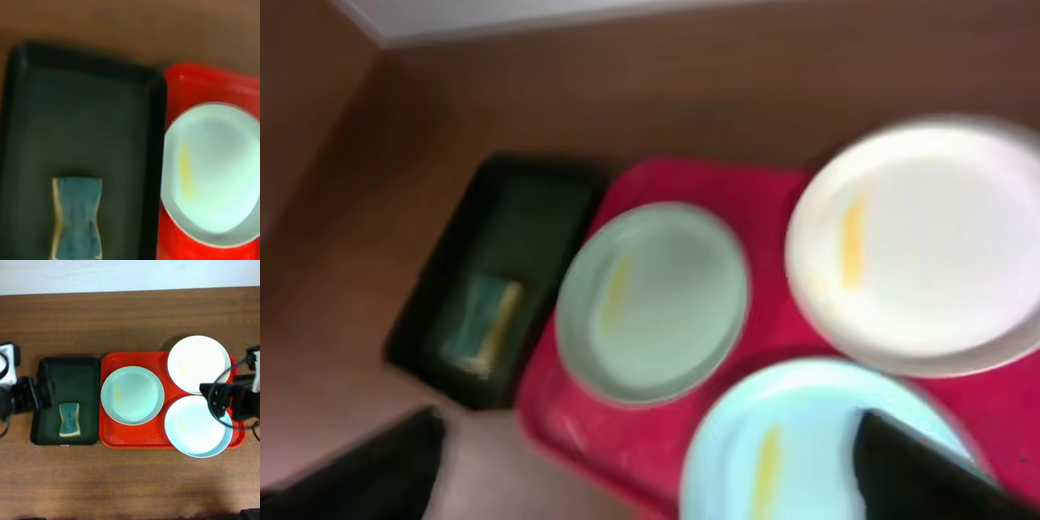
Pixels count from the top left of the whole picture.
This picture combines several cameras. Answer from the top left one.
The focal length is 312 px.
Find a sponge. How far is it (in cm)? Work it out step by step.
Location: (76, 219)
Edges: (54, 220), (96, 220)
Apparent size = 96 - 54 = 42 px
Actual size ~ 4.6 cm
Depth = focal length * actual size / apparent size = 312 * 4.6 / 42 = 34.2 cm
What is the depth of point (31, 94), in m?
0.369
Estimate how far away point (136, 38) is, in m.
0.417
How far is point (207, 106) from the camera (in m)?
0.405
